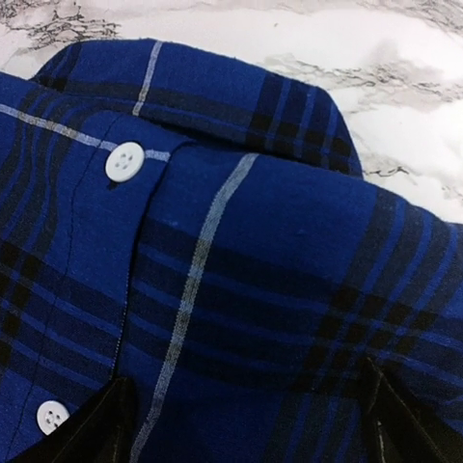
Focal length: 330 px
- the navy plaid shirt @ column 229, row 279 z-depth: 87 mm
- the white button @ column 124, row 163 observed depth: 92 mm
